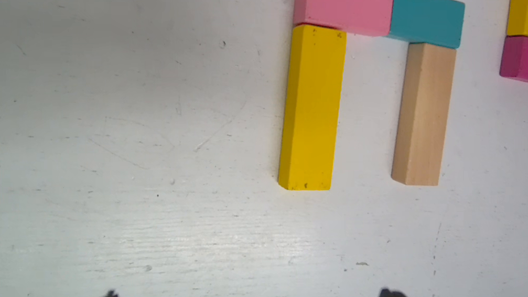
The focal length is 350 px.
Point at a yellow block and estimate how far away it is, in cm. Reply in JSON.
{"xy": [309, 116], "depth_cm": 20.2}
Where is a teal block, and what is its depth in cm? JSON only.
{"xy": [428, 18], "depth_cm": 22.3}
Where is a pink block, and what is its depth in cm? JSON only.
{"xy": [344, 2], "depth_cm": 20.1}
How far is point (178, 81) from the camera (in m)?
0.189
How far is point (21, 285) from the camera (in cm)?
17.4
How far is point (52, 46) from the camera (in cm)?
16.8
